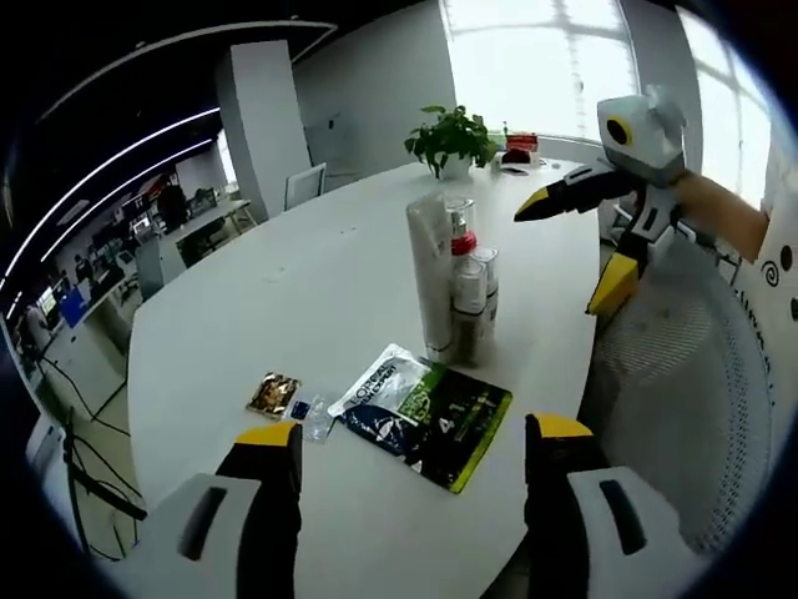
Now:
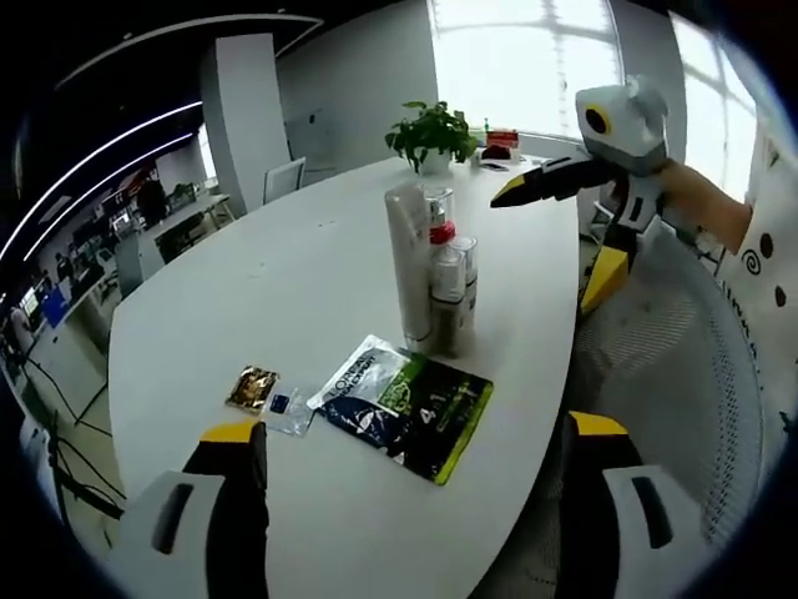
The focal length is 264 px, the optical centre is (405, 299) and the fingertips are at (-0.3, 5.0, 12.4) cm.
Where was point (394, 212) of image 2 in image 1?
[416, 225]
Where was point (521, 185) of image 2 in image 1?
[545, 198]
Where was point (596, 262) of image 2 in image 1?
[607, 269]
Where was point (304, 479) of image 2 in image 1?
[324, 484]
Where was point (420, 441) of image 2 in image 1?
[438, 449]
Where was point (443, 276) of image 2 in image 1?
[464, 287]
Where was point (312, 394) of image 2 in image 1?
[333, 402]
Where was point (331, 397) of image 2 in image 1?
[351, 405]
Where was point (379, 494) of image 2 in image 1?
[396, 501]
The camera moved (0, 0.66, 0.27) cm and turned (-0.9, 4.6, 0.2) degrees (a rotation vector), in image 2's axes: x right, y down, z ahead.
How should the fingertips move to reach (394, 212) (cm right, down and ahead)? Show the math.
In image 1: (416, 225)
Lens distortion: small
With the camera's turn undone = (416, 225) rotated by (0.9, -4.6, -0.2) degrees = (395, 221)
Disparity in y = 221 − 212 = 9 px, too small to triangulate
Estimated depth ≈ 18.5 cm
Right of the camera ≈ -0.8 cm
Down from the camera ≈ -6.3 cm
From the fingertips = (right, down, depth) − fingertips = (-0.8, -6.3, 18.5) − (-0.3, 5.0, 12.4) = (-0.5, -11.3, 6.1) cm
Is that point where the fingertips would close? no
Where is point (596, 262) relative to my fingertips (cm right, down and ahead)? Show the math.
In image 1: (607, 269)
Lens distortion: too large to triangulate
Estimated depth ≈ 14.0 cm
Right of the camera ≈ 12.7 cm
Down from the camera ≈ -2.4 cm
From the fingertips = (right, down, depth) − fingertips = (12.7, -2.4, 14.0) − (-0.3, 5.0, 12.4) = (13.0, -7.4, 1.6) cm
Is that point where the fingertips would close? no
